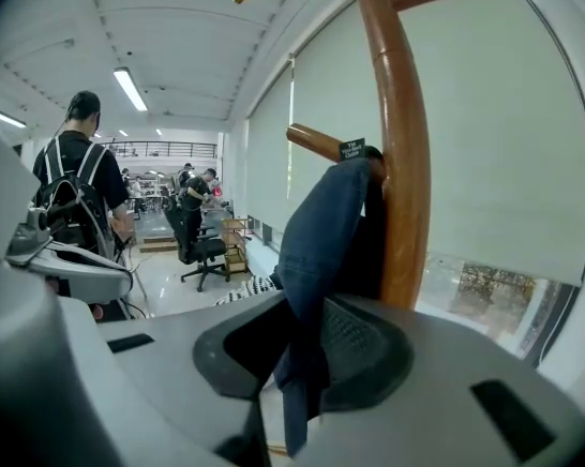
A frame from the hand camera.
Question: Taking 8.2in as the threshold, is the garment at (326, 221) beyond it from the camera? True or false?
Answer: False.

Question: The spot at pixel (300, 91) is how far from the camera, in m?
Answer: 1.090

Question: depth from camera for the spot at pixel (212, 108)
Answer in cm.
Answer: 253.4

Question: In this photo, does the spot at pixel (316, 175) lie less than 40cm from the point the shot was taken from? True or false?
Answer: False.

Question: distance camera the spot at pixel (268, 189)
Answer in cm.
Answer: 187.0

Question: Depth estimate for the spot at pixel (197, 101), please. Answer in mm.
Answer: 2183

